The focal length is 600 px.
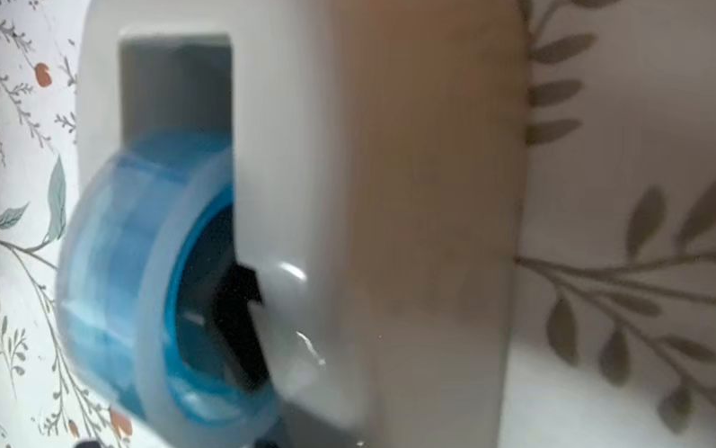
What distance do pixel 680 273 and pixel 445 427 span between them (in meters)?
0.039

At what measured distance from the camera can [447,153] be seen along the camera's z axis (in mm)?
88

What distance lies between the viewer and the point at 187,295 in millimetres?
78

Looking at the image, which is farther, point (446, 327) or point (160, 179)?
point (446, 327)

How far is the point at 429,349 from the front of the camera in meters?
0.095

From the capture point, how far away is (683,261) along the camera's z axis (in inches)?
4.07

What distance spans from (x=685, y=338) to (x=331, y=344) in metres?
0.054

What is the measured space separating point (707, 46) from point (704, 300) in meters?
0.033

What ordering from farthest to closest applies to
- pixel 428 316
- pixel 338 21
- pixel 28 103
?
pixel 28 103, pixel 428 316, pixel 338 21

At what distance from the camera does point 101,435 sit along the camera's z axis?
19.3cm

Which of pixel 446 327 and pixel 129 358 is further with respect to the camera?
pixel 446 327

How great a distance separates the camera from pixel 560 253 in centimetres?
11.1

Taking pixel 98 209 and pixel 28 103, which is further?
pixel 28 103

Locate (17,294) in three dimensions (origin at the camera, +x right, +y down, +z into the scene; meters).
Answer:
(-0.127, 0.027, 0.208)

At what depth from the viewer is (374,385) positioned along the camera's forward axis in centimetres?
8.5

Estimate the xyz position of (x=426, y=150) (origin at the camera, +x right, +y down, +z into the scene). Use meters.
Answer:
(0.008, -0.009, 0.083)

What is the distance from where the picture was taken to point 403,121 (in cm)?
7.8

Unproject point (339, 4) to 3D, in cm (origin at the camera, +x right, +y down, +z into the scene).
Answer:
(-0.2, -2.3, 6.9)

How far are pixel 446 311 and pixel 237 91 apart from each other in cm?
4.4

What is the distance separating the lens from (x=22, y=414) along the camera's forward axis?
0.726ft

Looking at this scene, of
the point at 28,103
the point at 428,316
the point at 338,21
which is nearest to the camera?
the point at 338,21

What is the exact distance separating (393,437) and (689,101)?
0.059 m

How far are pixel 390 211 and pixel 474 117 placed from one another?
22 millimetres
